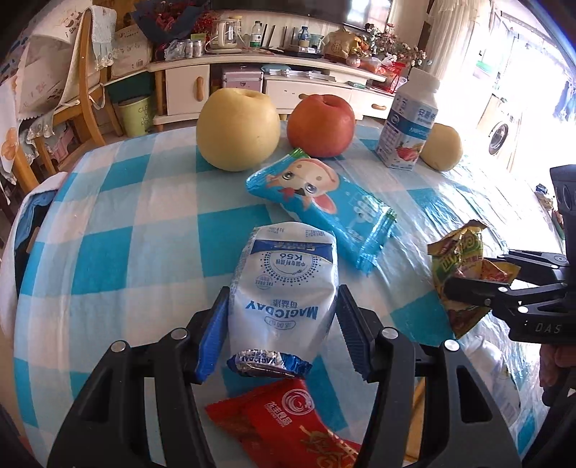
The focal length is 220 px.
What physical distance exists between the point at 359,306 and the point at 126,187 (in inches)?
9.06

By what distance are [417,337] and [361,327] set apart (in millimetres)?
85

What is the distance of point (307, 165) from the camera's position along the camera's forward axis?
16.8 cm

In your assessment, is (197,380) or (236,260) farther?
(236,260)

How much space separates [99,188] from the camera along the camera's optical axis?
0.554ft

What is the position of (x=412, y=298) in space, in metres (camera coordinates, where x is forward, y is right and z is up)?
(0.140, 0.096, -0.048)

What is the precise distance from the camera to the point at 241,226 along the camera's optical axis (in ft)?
0.533

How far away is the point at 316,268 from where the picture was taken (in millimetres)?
109

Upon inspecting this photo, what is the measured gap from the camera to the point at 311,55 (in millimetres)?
1032

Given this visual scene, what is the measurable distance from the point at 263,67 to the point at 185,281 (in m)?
1.363

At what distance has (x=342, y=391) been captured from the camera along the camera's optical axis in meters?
0.098

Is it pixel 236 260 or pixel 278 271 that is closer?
pixel 278 271

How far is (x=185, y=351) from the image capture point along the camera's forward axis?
66 millimetres

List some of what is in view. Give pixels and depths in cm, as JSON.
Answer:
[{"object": "milk bottle", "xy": [408, 122], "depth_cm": 20.0}]

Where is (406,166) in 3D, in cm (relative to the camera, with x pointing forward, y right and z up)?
(24.9, 16.0, 9.0)

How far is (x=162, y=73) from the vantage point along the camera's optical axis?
0.834 m

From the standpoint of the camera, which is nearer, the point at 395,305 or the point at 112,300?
the point at 112,300

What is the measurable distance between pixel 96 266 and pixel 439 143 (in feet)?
1.377
